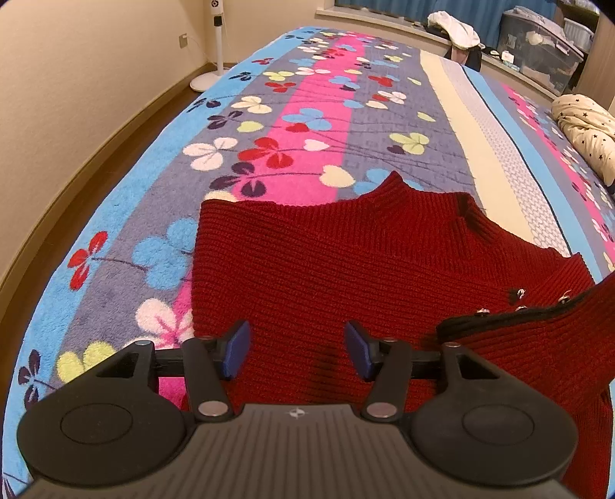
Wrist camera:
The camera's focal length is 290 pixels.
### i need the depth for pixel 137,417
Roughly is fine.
~5 cm

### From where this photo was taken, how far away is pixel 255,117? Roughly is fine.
~40 cm

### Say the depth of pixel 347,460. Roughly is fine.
~4 cm

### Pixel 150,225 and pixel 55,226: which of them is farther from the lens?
pixel 55,226

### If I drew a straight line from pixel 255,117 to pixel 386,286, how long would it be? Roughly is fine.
~33 cm

